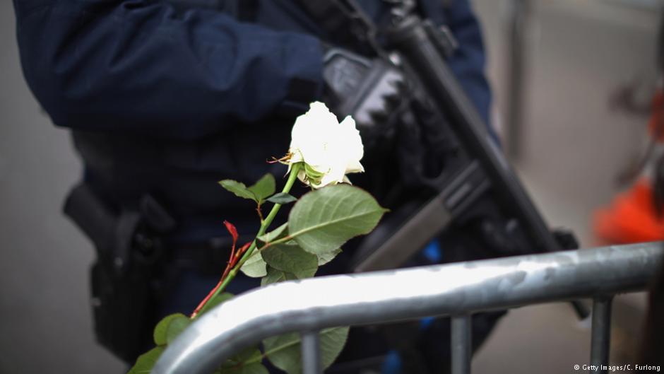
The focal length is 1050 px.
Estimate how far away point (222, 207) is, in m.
1.323
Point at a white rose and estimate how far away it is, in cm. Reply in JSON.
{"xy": [325, 147], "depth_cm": 86.8}
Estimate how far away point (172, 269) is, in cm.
139.7
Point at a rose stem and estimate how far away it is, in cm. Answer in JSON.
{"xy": [252, 246], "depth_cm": 89.0}
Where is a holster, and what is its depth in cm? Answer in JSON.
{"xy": [121, 267], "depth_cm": 138.2}
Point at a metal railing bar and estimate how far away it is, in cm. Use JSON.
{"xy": [601, 333], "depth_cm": 94.1}
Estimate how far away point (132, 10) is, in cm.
119.4
